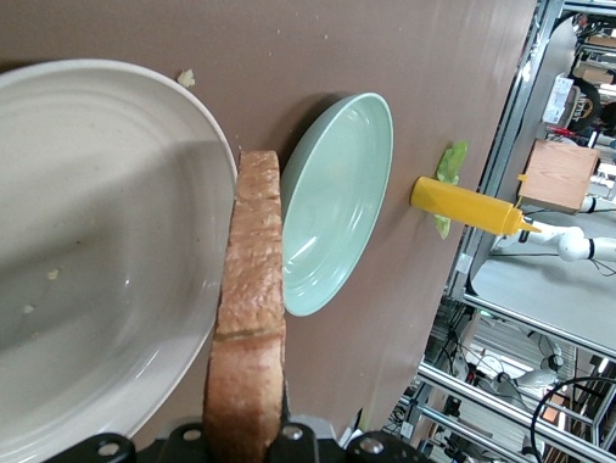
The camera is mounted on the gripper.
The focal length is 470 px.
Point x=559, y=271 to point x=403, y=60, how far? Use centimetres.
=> The 3D distance between point x=559, y=271 and point x=403, y=60 comes to 238 centimetres.
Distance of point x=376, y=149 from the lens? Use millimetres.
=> Along the camera's viewing axis, point x=376, y=149 is 453 millimetres out.
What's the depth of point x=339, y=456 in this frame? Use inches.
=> In camera coordinates, point x=339, y=456 has a depth of 5 inches.
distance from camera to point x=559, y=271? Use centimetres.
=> The depth of point x=559, y=271 is 251 centimetres.
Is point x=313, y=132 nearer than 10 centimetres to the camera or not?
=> No
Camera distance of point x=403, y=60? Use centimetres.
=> Point x=403, y=60 sits 49 centimetres from the camera.
